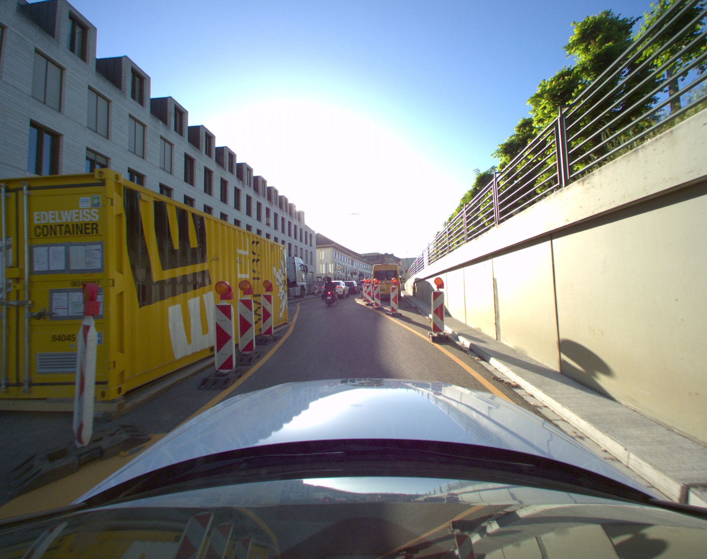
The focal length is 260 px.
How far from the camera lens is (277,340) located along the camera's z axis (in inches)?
260

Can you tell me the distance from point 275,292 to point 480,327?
579cm

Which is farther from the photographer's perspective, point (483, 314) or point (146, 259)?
point (483, 314)

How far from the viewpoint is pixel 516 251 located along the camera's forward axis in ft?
15.9

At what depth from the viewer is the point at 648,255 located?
2.50 metres

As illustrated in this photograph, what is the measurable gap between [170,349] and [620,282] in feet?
18.7

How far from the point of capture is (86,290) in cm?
316

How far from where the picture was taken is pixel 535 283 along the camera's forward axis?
427 centimetres

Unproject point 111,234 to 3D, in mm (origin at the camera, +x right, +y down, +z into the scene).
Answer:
(-2853, -497, 3061)

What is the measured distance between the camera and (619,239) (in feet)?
9.16

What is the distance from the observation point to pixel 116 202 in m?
3.13

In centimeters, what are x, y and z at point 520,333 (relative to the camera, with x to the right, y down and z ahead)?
(292, 98, 476)

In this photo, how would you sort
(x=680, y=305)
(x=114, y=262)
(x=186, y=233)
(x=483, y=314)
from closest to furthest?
(x=680, y=305), (x=114, y=262), (x=186, y=233), (x=483, y=314)

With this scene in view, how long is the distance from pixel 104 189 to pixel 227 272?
8.01ft

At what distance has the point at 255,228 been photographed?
111 ft

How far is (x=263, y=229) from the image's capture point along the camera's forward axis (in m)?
36.0

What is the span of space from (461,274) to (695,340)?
5.90 m

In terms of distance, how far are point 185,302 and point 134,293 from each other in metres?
0.99

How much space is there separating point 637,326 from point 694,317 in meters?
0.50

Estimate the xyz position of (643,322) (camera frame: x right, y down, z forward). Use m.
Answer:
(2.77, 0.43, 2.57)

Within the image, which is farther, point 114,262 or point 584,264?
point 584,264

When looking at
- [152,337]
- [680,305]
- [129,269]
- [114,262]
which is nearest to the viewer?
[680,305]

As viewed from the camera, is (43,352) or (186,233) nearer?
(43,352)
